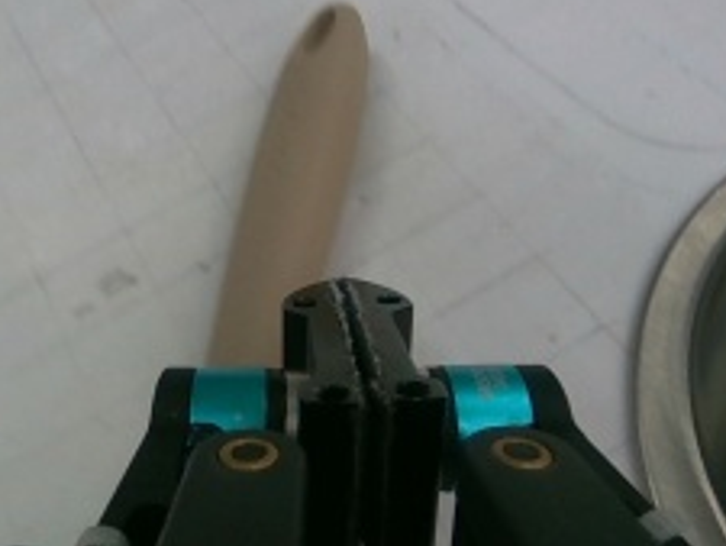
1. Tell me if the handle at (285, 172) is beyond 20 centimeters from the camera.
no
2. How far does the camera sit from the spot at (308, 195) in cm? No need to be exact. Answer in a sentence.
The spot at (308, 195) sits about 15 centimeters away.
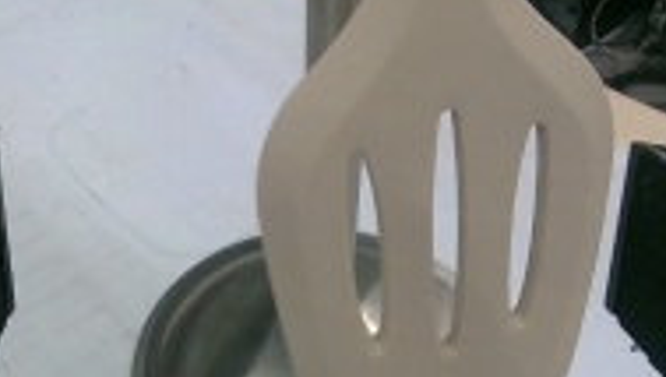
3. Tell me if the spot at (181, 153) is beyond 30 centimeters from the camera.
yes
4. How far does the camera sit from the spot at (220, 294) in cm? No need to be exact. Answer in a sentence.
The spot at (220, 294) sits about 32 centimeters away.
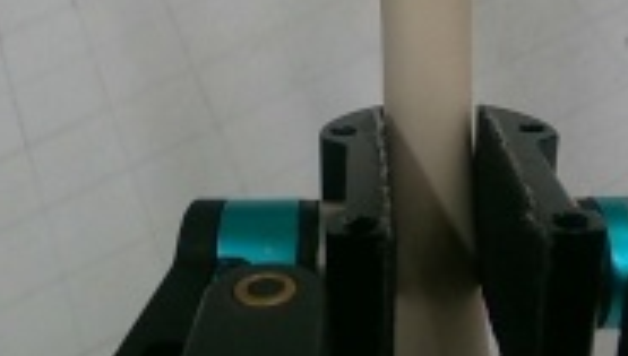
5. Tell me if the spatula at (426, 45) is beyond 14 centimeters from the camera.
no
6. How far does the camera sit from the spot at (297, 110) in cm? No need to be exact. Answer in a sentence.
The spot at (297, 110) sits about 18 centimeters away.
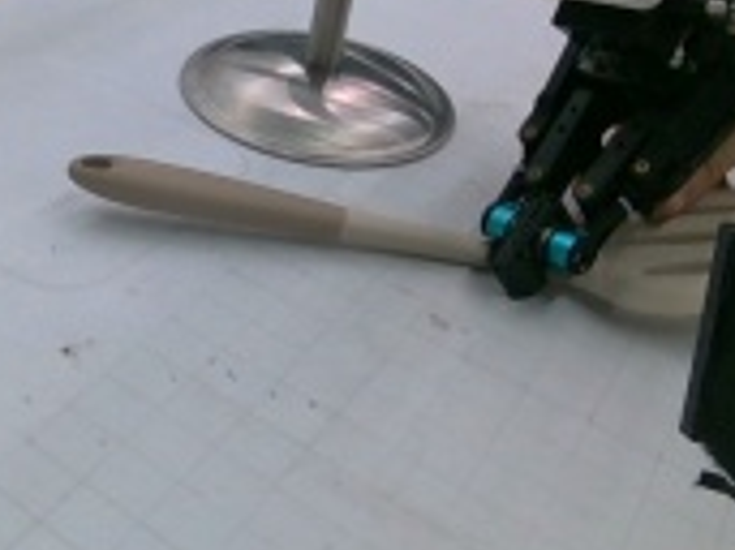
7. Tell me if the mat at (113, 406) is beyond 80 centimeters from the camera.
no
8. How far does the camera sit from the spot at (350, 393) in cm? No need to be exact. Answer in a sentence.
The spot at (350, 393) sits about 34 centimeters away.
